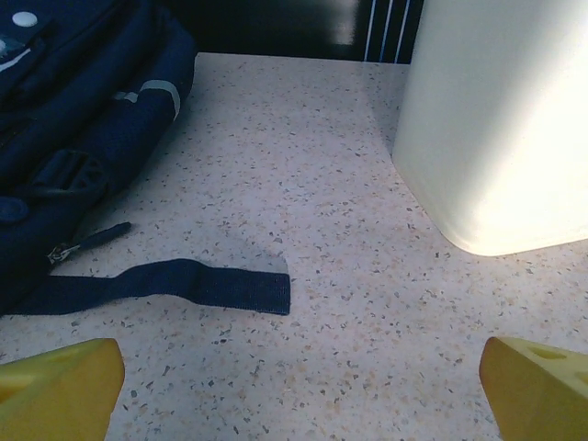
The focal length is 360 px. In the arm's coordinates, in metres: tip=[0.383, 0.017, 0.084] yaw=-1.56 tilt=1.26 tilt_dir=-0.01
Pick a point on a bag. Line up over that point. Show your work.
Bag: pixel (96, 73)
Spot straight below the gripper: below the picture
Gap right in the picture: about -0.135 m
Gap up in the picture: about 0.202 m
Picture right, in the arm's axes = (cos(yaw), sin(yaw)) = (cos(-1.56), sin(-1.56)) = (0.011, -1.000)
Picture up, in the arm's axes = (-sin(yaw), cos(yaw)) = (1.000, 0.011)
Move = gap right * picture right + gap up * picture up = -0.135 * (0.011, -1.000) + 0.202 * (1.000, 0.011) = (0.201, 0.137) m
New position = tip + move = (0.383, 0.017) + (0.201, 0.137) = (0.584, 0.154) m
Length of the move = sqrt(0.201^2 + 0.137^2) = 0.243 m
Lined up before the move (within 0.02 m)? 0.243 >= 0.02, so no
